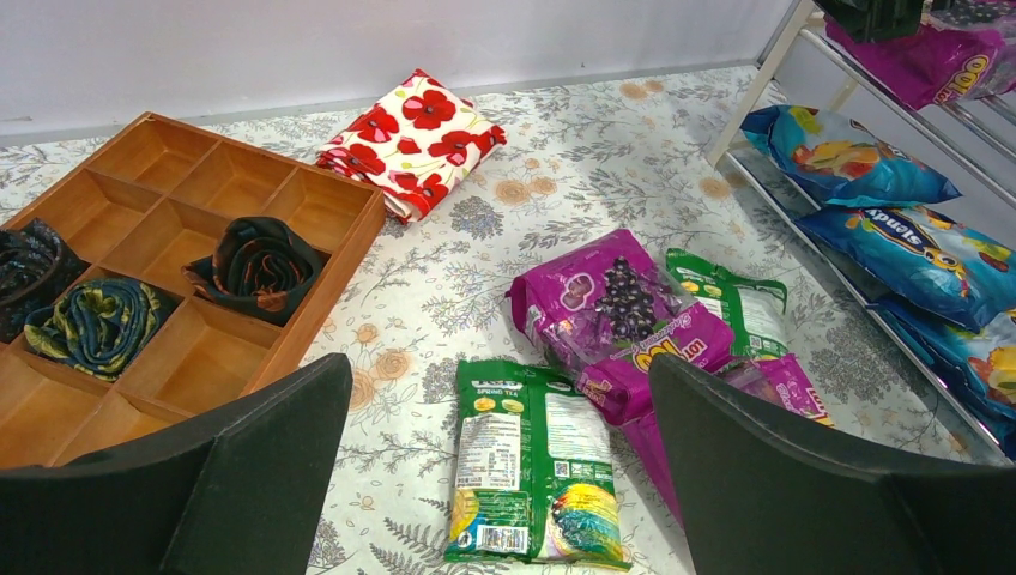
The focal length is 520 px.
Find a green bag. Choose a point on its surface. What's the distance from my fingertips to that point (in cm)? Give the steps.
Where the fingertips would meet: pixel (502, 358), depth ≈ 14.9 cm
Green bag: pixel (534, 508), depth ≈ 37.2 cm
Forward = object depth - fingertip depth = 37.2 - 14.9 = 22.3 cm
Right of the fingertips ≈ 2.0 cm
Down from the fingertips ≈ 13.7 cm
Distance = sqrt(forward^2 + right^2 + down^2) = sqrt(22.3^2 + 2.0^2 + 13.7^2) = 26.2 cm
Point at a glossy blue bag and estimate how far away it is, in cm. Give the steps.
Position in the image: (848, 168)
Edge pixels: (757, 111), (907, 205)
Size in the image = sqrt((907 - 757)^2 + (205 - 111)^2) = 177 px
Physical size ≈ 19.0 cm
Depth = focal length * physical size / size in the image = 520 * 19.0 / 177 = 55.8 cm
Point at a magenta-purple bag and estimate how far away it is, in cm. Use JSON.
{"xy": [947, 65], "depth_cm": 42.4}
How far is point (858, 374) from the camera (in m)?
0.518
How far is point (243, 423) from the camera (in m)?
0.090
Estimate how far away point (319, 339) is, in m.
0.454
